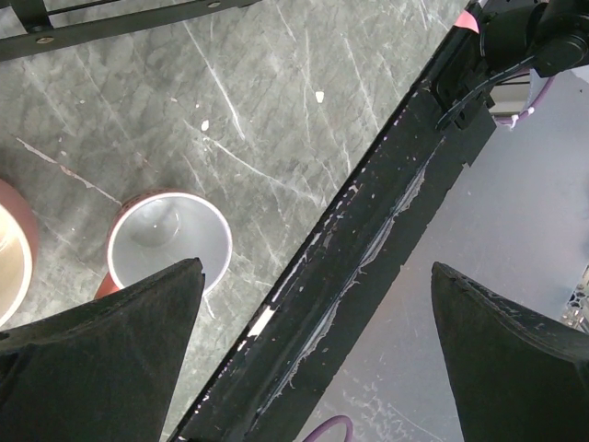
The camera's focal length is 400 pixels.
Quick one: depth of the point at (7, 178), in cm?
27cm
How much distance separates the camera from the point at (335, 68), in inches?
14in
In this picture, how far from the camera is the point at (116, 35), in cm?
26cm
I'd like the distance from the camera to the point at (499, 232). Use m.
0.51m
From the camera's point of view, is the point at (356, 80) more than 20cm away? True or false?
true
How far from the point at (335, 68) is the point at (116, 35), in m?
0.18m
